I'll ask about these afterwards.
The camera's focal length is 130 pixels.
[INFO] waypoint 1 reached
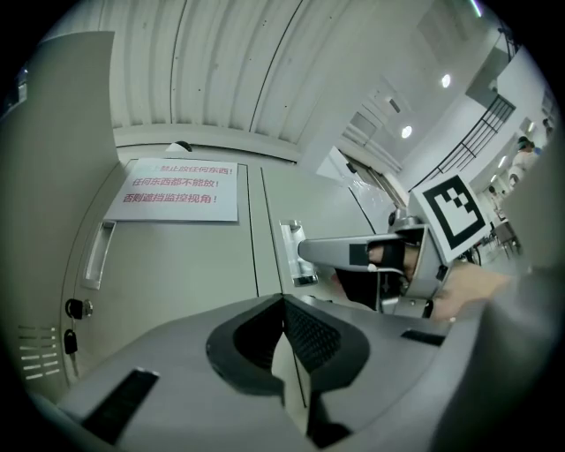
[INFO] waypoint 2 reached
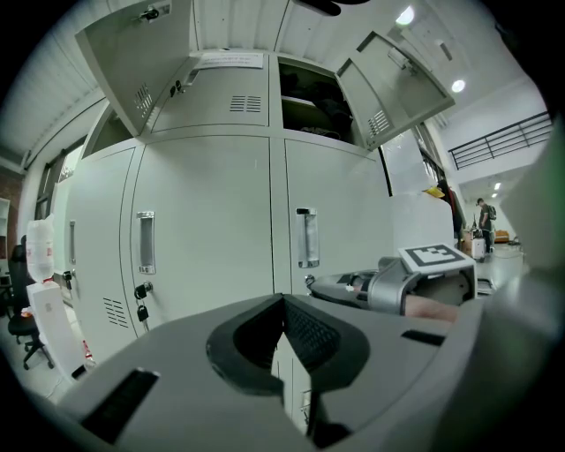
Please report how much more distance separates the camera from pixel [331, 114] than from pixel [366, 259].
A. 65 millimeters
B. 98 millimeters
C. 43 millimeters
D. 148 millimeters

C.

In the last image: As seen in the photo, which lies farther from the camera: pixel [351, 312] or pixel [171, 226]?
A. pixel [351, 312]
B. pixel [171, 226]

B.

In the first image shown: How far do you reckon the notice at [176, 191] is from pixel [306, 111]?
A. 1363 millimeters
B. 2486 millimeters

A.

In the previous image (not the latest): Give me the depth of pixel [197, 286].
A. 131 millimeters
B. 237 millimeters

A.

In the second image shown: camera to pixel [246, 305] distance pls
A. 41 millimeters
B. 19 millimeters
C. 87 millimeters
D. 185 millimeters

C.

